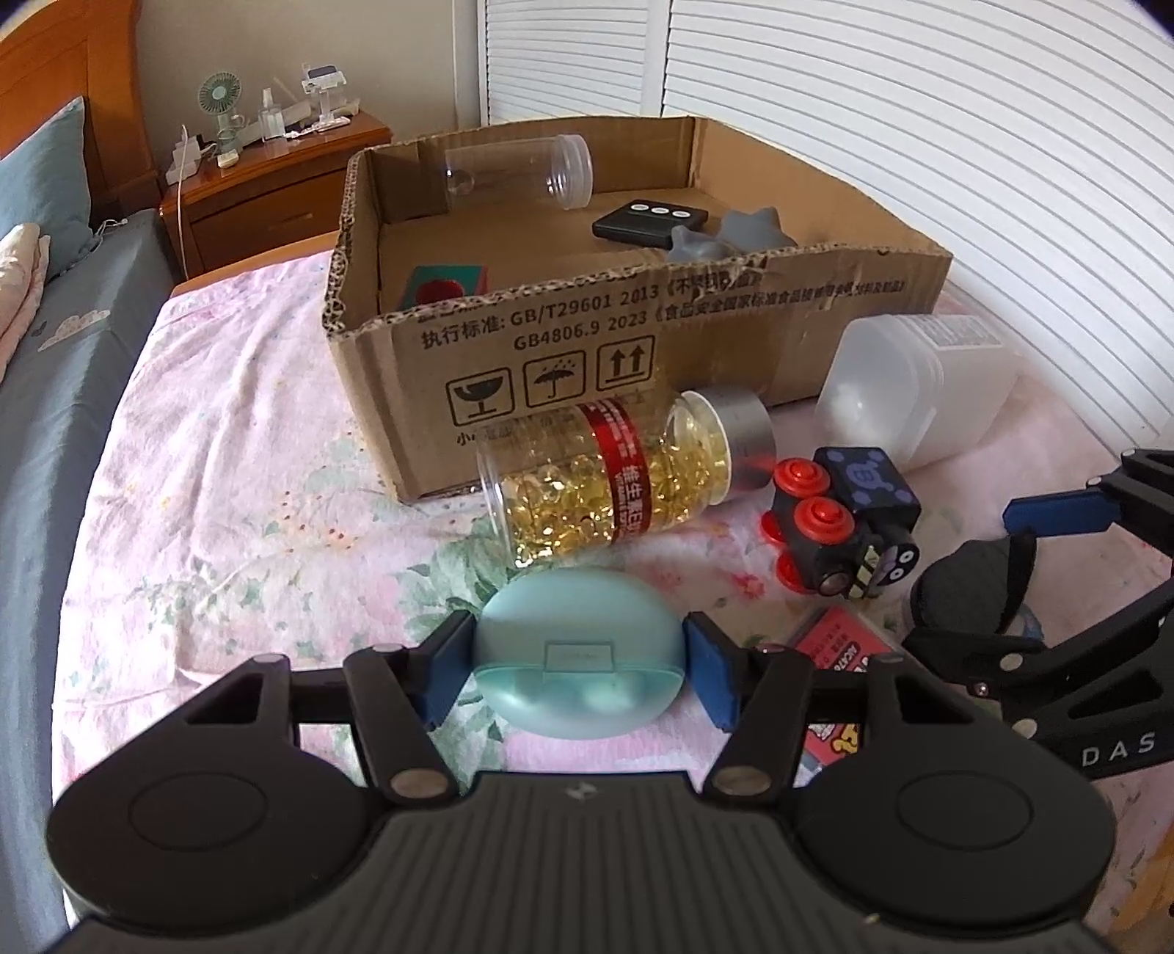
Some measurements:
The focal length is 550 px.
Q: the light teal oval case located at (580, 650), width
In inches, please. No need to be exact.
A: Probably around 2 in.
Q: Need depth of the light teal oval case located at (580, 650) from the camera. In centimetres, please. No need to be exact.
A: It's roughly 13 cm from the lens.
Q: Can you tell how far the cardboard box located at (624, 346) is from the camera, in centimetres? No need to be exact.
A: The depth is 17 cm.
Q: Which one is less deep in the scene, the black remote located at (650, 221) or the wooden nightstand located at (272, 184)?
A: Looks like the black remote.
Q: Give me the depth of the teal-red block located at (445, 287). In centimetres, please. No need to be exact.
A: I'd say 17 cm.
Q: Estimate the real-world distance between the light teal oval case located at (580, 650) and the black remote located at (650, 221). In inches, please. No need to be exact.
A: roughly 10 in
